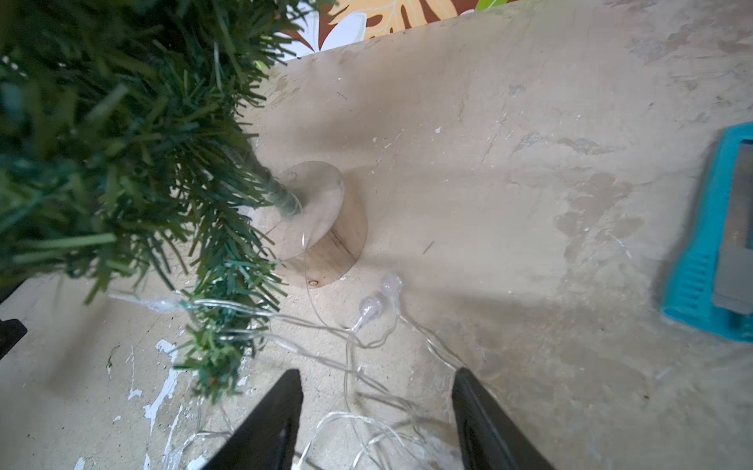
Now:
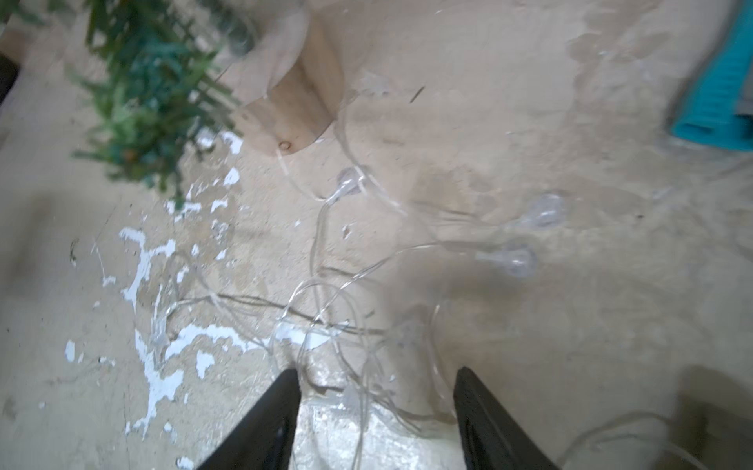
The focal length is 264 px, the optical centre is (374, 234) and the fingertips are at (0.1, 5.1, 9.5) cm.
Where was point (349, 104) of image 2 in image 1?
[371, 247]
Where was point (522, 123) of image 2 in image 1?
[522, 285]
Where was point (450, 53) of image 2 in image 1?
[456, 215]
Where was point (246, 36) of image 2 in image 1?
[294, 207]
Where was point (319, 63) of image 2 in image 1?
[348, 225]
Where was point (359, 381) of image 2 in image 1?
out of view
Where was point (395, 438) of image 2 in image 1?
out of view
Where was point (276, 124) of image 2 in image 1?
[308, 269]
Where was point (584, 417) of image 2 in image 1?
out of view
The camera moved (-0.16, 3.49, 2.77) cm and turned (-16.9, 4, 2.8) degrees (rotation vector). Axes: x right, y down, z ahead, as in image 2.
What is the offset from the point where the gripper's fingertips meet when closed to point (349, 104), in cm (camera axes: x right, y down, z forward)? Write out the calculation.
Match in image 1: (371, 247)
Lens distortion: small, but non-square pixels can throw off triangulation
Depth by eye ≈ 19.5 cm
Right of the camera ≈ -1.9 cm
Down from the camera ≈ -8.9 cm
From the fingertips = (right, down, depth) - fingertips = (-1.9, -8.9, 19.5) - (0.1, 5.1, 9.5) = (-2.0, -14.0, 10.0) cm
Between the fingers? no
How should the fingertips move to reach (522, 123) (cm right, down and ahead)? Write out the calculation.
Match in image 1: (522, 285)
Lens distortion: small, but non-square pixels can throw off triangulation
Depth by eye ≈ 15.6 cm
Right of the camera ≈ 8.7 cm
Down from the camera ≈ -6.1 cm
From the fingertips = (right, down, depth) - fingertips = (8.7, -6.1, 15.6) - (0.1, 5.1, 9.5) = (8.6, -11.2, 6.1) cm
Between the fingers? no
